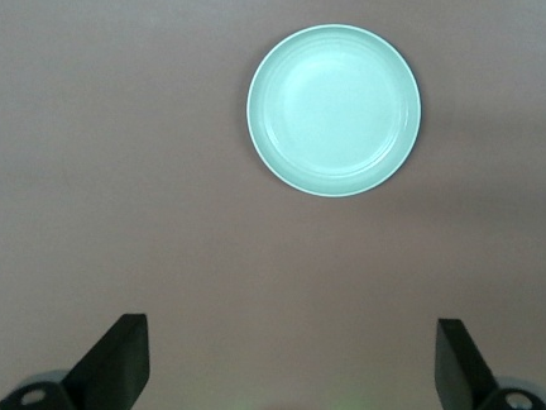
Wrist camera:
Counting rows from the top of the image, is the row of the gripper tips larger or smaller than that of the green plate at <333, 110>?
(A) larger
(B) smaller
(A) larger
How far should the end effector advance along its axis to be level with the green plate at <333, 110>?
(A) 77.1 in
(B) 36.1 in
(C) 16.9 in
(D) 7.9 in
(C) 16.9 in
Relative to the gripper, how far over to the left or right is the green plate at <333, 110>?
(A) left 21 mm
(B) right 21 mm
(B) right 21 mm
